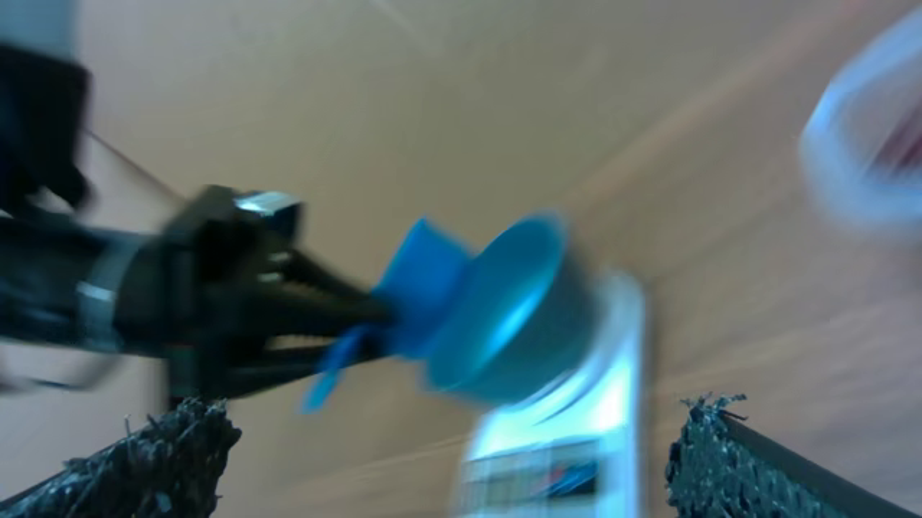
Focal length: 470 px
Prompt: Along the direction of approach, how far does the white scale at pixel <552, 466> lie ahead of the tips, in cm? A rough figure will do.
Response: 15 cm

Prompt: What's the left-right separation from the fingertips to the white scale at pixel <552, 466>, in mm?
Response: Right: 62 mm

